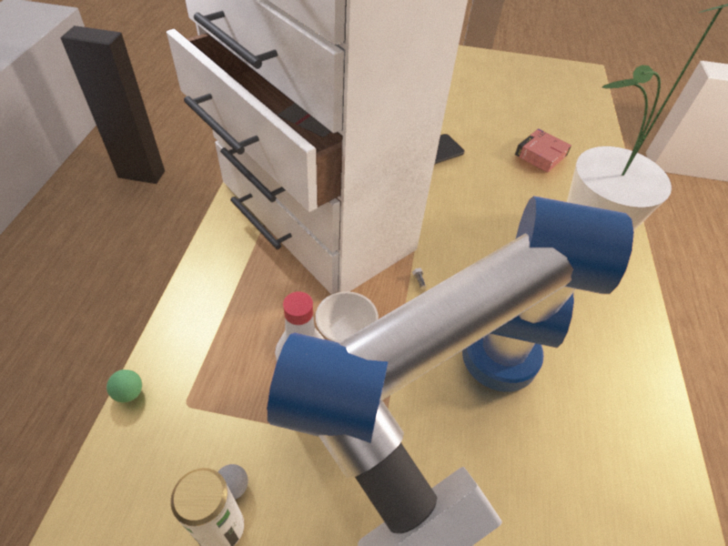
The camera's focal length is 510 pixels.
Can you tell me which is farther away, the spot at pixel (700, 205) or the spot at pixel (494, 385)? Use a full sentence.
Of the spot at pixel (700, 205) and the spot at pixel (494, 385), the camera is farther from the spot at pixel (700, 205).
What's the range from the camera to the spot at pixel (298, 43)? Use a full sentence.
The range from the camera to the spot at pixel (298, 43) is 53.6 cm.
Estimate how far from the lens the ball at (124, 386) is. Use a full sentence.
The depth of the ball at (124, 386) is 65.0 cm.
